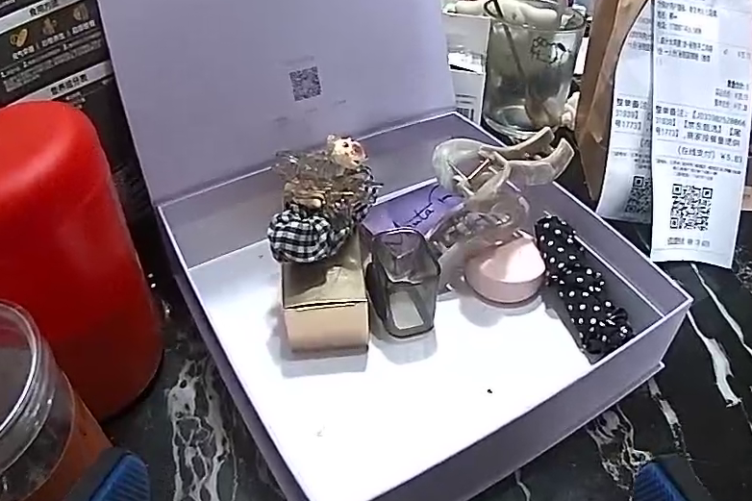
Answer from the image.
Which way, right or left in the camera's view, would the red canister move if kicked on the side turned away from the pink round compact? right
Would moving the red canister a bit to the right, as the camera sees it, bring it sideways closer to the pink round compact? yes
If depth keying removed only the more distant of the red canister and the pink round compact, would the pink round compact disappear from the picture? yes
